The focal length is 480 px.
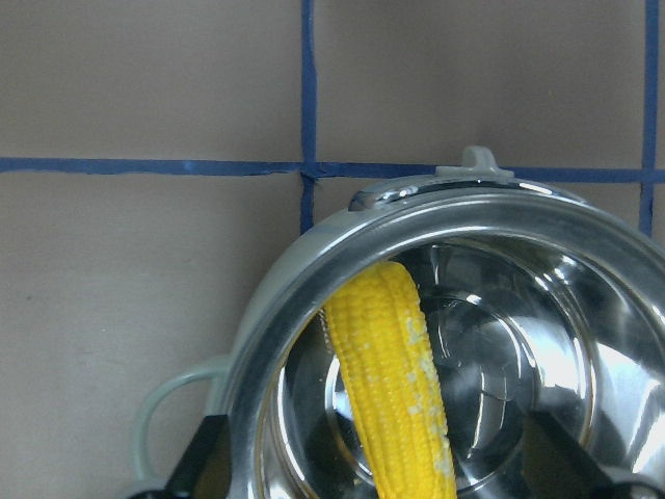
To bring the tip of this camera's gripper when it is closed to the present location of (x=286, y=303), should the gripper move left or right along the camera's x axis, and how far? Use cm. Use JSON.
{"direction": "left", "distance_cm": 3.3}

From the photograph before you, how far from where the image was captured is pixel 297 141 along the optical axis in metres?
0.34

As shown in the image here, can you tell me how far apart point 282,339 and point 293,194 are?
153 millimetres

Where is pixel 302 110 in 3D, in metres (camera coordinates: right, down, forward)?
(-0.024, -0.096, 0.334)

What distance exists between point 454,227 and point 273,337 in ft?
0.30

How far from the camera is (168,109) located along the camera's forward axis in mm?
328

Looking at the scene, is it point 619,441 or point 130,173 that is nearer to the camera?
point 619,441

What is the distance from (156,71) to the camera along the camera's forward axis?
12.86 inches

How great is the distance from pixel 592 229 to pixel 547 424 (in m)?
0.12

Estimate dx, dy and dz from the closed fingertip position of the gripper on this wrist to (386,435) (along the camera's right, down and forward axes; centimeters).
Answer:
(1.5, 4.2, 10.0)

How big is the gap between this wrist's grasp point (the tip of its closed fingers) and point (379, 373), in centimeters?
9.6

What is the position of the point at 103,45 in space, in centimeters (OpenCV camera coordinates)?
(-15.8, -13.7, 32.4)

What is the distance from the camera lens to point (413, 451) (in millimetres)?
261

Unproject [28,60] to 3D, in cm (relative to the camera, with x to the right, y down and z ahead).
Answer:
(-20.7, -12.6, 32.1)

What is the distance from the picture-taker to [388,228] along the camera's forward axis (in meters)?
0.21

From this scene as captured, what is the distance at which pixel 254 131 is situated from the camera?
332mm

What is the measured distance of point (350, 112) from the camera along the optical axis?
33.6 centimetres

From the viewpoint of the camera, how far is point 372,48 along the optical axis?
335 millimetres

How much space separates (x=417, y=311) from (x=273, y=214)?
0.13 meters

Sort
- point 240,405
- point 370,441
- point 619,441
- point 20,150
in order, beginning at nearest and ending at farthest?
1. point 240,405
2. point 370,441
3. point 619,441
4. point 20,150

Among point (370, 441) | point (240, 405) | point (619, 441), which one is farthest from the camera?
point (619, 441)

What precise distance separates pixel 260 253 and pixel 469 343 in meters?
0.15

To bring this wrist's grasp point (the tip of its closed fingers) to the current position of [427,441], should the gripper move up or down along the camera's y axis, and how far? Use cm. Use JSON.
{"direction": "down", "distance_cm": 4.7}

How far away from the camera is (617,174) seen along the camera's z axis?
0.35 metres

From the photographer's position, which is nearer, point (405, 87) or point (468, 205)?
point (468, 205)

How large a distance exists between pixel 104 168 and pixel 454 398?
282 mm
